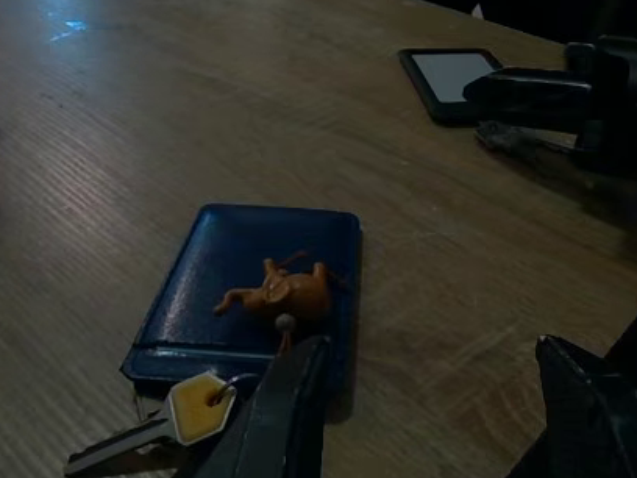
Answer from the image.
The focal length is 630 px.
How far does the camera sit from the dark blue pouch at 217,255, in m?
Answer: Roughly 0.253m.
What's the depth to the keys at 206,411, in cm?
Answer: 19.0cm, roughly.
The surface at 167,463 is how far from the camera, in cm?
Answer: 18.9cm from the camera.
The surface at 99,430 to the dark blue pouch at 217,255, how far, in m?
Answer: About 0.081m, straight-line.
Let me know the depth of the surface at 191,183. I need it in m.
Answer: That's 0.315m.
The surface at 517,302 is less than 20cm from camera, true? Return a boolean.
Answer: False
